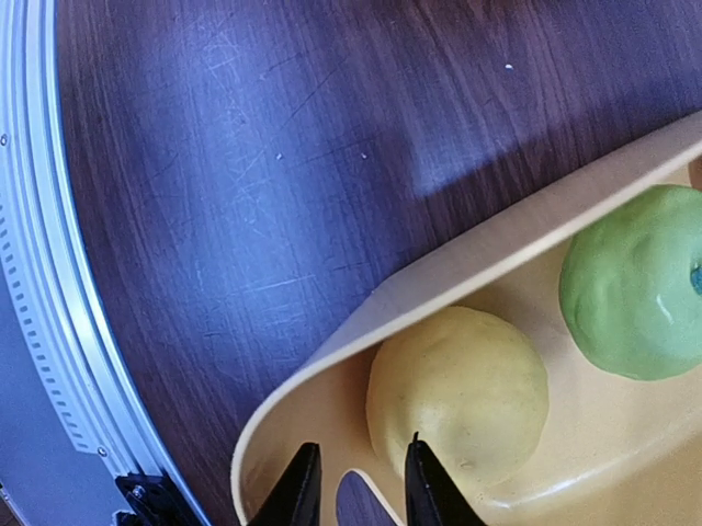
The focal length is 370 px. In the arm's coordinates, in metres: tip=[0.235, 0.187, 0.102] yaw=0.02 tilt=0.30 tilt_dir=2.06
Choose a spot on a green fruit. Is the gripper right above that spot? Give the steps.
Green fruit: at (632, 273)
Where the gripper would land: (377, 390)
Gap right in the image ≈ 0.087 m
Gap up in the image ≈ 0.047 m
Image right, in the arm's axes = (cos(yaw), sin(yaw)) = (cos(0.02), sin(0.02)) = (1.000, 0.020)
Image up, in the arm's axes = (-sin(yaw), cos(yaw)) = (-0.020, 1.000)
Move = gap right × image right + gap up × image up = 0.087 × (1.000, 0.020) + 0.047 × (-0.020, 1.000) = (0.086, 0.049) m
Target = tip + move = (0.235, 0.187) + (0.086, 0.049) = (0.321, 0.236) m
Distance to move = √(0.086² + 0.049²) = 0.099 m
Lined up (within 0.02 m)? 0.099 ≥ 0.02, so no
